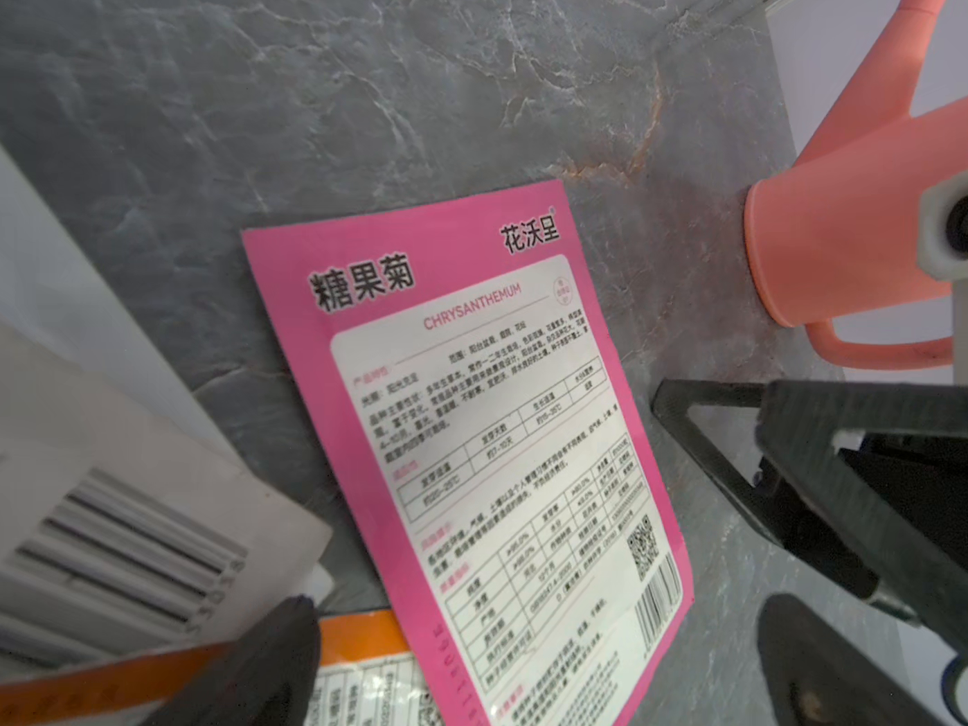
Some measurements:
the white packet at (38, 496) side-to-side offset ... left 3 in
